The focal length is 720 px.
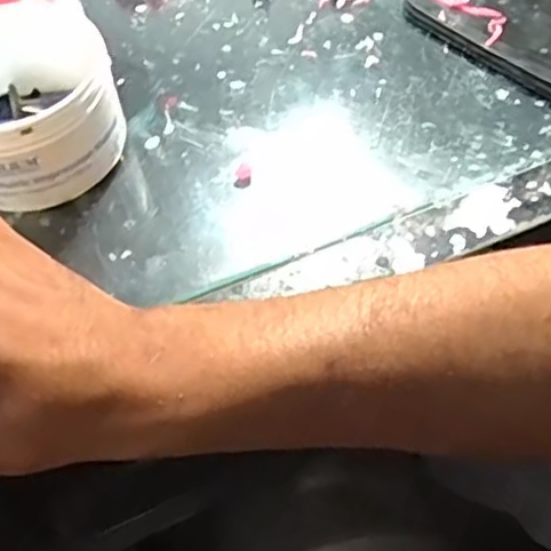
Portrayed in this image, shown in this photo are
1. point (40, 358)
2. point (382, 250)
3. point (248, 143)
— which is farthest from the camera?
point (248, 143)

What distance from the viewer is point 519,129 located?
1.233 ft

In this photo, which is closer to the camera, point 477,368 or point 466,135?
point 477,368

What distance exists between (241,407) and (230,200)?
12.9 centimetres

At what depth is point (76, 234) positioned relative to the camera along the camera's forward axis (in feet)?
1.18

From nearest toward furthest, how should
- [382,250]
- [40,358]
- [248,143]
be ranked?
[40,358], [382,250], [248,143]

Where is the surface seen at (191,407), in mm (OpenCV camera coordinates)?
(-29, 45, 267)

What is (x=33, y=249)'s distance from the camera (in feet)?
1.02

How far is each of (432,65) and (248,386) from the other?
0.780 feet

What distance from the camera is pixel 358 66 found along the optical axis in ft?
1.36

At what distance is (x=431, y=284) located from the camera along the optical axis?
0.29m

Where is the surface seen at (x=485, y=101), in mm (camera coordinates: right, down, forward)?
(118, -97, 390)

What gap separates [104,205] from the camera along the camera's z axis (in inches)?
14.56

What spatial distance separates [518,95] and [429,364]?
0.19m

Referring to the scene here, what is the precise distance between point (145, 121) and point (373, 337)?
197mm

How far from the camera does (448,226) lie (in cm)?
34.8

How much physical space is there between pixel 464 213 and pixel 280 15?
188 millimetres

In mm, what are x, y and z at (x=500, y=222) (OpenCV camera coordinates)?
(110, -26, 347)

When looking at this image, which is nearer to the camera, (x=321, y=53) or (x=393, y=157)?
(x=393, y=157)

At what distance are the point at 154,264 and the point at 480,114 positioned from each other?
191mm

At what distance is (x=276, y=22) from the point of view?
0.44 metres

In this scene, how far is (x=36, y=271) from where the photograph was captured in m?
0.29

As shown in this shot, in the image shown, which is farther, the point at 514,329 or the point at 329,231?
the point at 329,231
